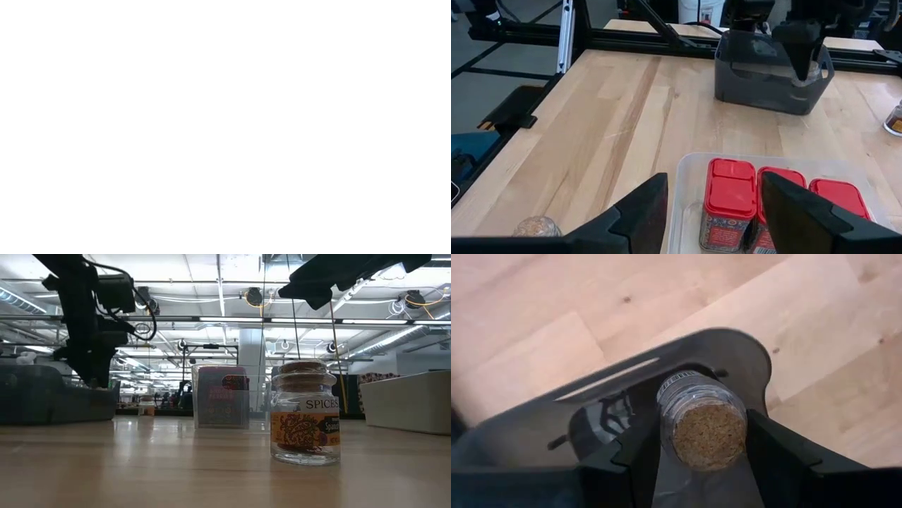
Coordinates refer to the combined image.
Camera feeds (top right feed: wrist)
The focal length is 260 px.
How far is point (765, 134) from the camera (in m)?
0.425
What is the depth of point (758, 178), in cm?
25.8
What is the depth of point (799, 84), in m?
0.422
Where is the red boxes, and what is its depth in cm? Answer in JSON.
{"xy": [729, 197], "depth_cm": 23.7}
